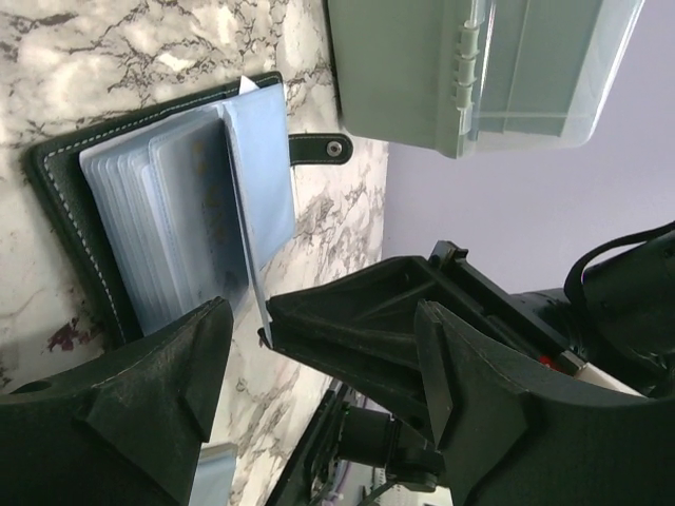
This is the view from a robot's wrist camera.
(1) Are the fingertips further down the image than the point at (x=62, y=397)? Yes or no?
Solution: No.
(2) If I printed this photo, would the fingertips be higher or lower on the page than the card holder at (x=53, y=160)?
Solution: In the photo, the fingertips appear lower than the card holder at (x=53, y=160).
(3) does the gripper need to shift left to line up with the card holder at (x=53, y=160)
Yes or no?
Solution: yes
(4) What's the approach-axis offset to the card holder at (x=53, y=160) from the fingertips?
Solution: The card holder at (x=53, y=160): 1.2 centimetres.
